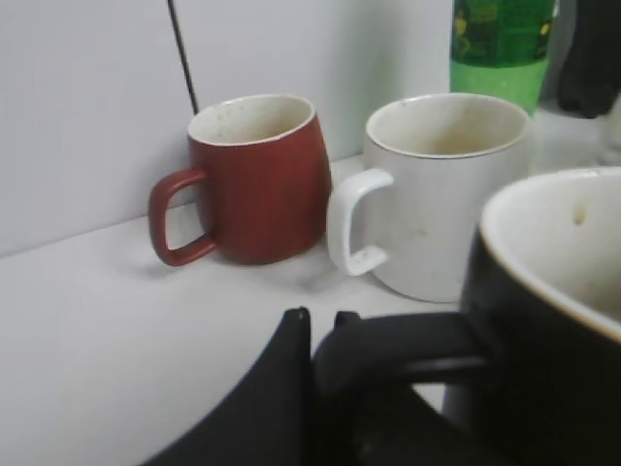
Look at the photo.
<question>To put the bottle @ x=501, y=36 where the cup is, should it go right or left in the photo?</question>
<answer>left</answer>
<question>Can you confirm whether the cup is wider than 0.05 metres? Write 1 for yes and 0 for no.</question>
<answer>1</answer>
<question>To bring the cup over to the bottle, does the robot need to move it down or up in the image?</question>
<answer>up</answer>
